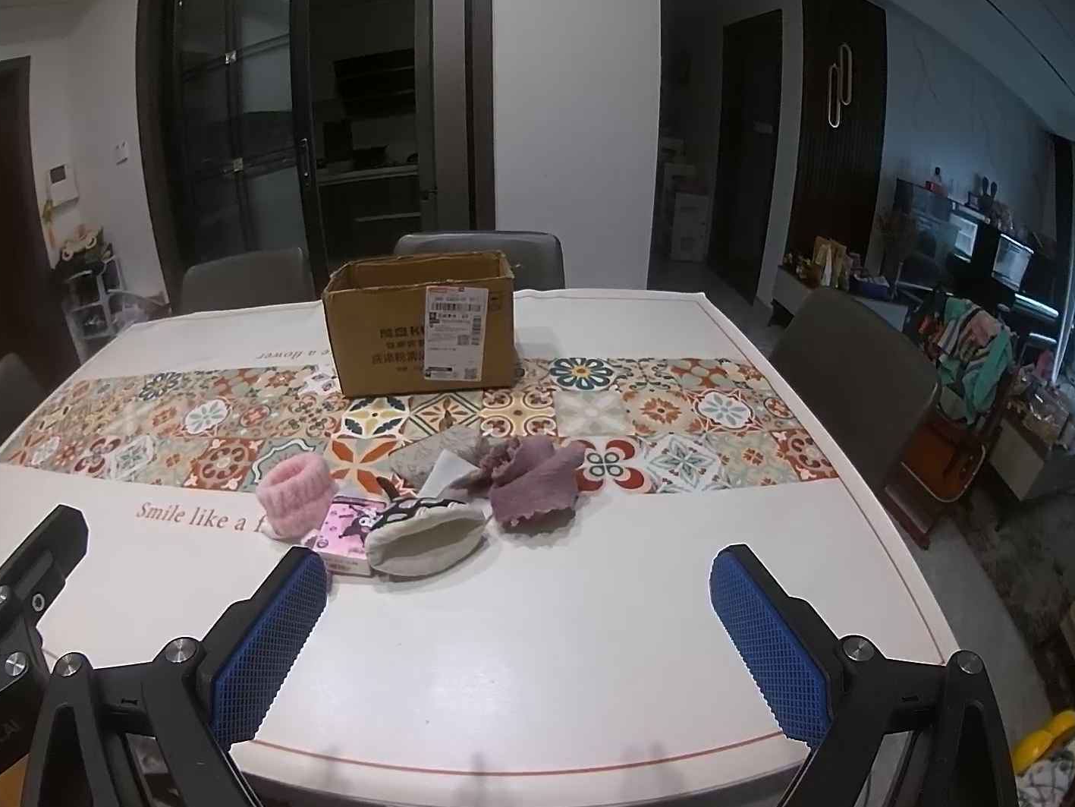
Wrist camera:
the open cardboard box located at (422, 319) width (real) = 228 millimeters.
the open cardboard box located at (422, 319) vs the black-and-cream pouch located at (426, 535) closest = The black-and-cream pouch.
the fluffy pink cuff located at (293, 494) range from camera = 379 millimeters.
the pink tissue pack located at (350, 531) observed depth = 377 millimeters.
